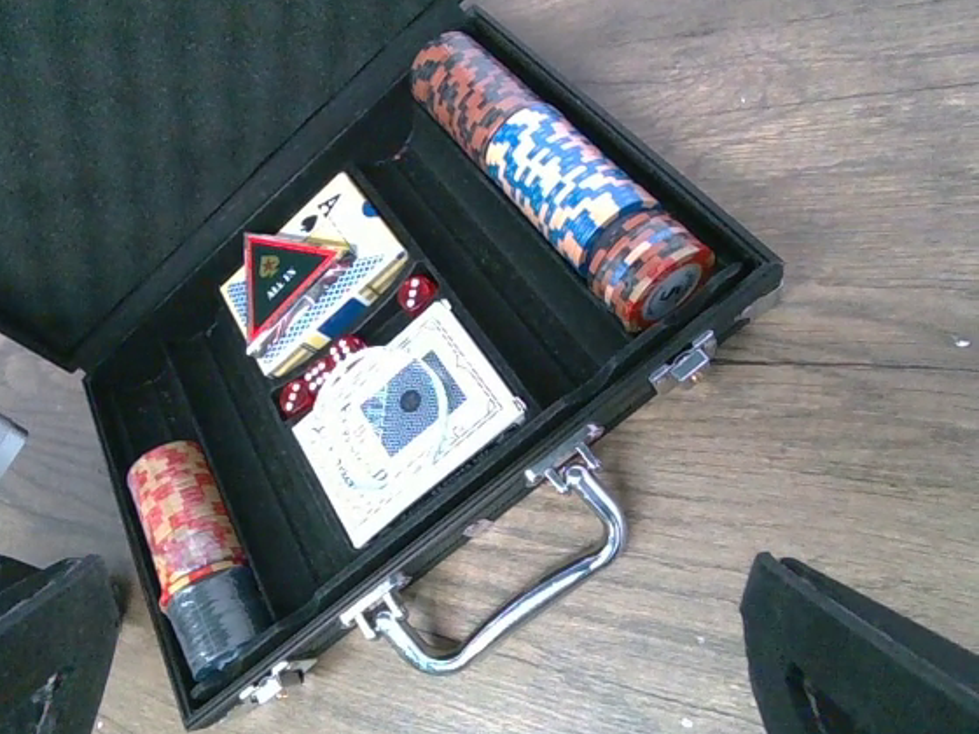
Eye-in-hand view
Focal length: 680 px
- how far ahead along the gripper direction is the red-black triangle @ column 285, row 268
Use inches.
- 9.7 in.
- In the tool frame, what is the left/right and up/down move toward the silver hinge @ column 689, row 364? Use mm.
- Right: 92 mm / down: 32 mm.
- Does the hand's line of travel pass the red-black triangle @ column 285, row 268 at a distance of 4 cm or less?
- No.
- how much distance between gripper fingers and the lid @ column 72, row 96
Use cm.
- 31.8 cm.
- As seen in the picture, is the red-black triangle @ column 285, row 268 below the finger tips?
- No.
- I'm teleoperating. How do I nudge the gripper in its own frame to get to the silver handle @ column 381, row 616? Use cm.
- Left: 1.7 cm / down: 13.4 cm / forward: 12.6 cm.
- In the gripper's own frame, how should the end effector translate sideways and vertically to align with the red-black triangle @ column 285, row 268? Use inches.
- Left: 2.7 in / down: 1.2 in.
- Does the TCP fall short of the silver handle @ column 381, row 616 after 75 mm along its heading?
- Yes.
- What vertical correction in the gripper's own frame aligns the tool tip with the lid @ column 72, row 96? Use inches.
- Up: 1.8 in.
